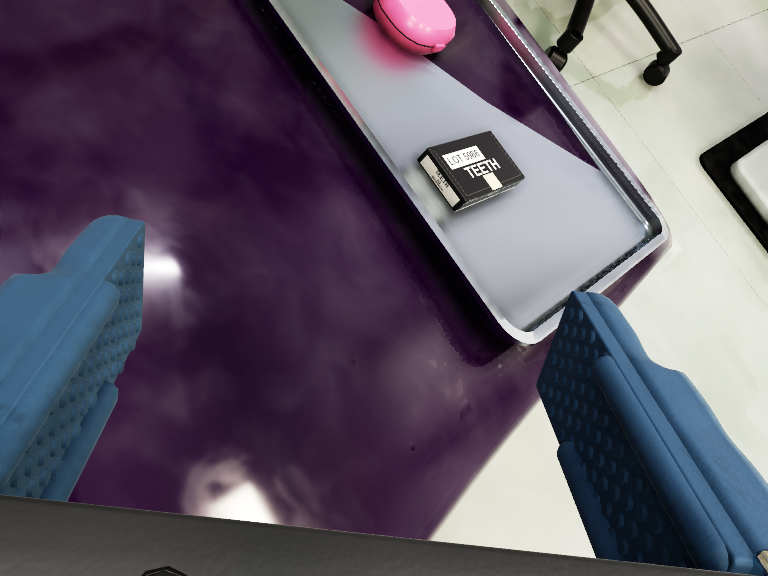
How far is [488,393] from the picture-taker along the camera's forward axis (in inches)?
17.16

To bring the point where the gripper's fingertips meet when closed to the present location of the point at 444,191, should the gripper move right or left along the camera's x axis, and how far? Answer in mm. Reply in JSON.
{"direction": "right", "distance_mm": 51}

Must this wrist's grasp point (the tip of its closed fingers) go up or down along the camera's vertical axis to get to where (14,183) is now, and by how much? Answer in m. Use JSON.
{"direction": "up", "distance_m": 0.054}

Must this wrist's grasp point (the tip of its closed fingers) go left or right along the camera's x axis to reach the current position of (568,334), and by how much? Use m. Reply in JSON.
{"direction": "right", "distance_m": 0.048}

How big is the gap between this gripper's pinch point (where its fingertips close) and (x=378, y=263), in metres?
0.28

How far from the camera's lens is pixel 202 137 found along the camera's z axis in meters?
0.39

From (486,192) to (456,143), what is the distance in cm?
4.6

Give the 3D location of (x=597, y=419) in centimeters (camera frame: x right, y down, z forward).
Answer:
(4.2, 2.6, 13.1)

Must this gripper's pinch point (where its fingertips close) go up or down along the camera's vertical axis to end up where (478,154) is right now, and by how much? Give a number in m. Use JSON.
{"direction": "up", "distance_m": 0.110}

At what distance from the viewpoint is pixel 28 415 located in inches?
3.39

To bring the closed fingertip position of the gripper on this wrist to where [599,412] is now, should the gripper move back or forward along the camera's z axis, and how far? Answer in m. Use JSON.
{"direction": "back", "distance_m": 0.023}

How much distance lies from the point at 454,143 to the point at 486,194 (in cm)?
4.7

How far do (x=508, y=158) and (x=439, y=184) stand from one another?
8.6cm

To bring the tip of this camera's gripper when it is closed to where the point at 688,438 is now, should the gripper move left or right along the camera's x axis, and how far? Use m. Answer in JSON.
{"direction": "right", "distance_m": 0.056}

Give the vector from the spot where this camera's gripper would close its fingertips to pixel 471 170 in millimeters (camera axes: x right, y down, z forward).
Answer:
(73, -95, 354)

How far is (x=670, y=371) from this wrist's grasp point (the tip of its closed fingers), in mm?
67

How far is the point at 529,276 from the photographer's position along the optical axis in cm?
50.8

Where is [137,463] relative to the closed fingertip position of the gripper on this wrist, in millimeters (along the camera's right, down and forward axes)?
(-98, 70, 129)

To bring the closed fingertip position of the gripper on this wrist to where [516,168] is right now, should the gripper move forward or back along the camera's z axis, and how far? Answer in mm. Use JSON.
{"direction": "forward", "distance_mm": 392}

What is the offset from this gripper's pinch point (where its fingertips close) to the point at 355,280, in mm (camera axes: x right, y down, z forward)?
(-11, -10, 256)
